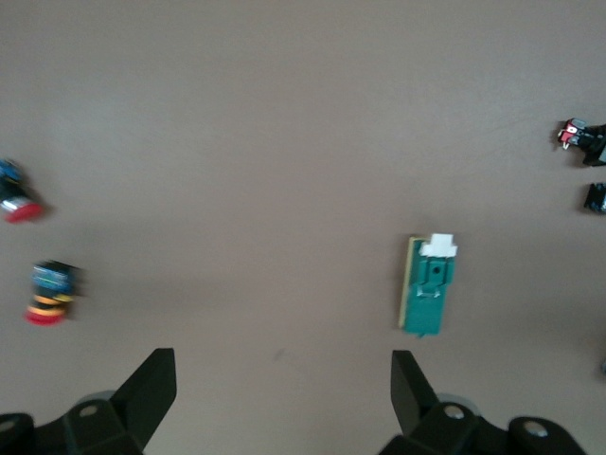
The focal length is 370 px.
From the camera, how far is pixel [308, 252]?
Depth: 47.3cm.
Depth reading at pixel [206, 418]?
About 51.0cm.
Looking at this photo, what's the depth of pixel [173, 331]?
The depth is 48.8cm.
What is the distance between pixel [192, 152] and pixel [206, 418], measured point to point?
Looks like 36.4cm.
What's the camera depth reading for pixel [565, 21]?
Its depth is about 43.2cm.
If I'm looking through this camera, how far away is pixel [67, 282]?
I'd say 45.9cm.
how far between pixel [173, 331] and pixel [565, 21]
About 61.9cm.
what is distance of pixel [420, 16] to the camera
Around 42.9cm.
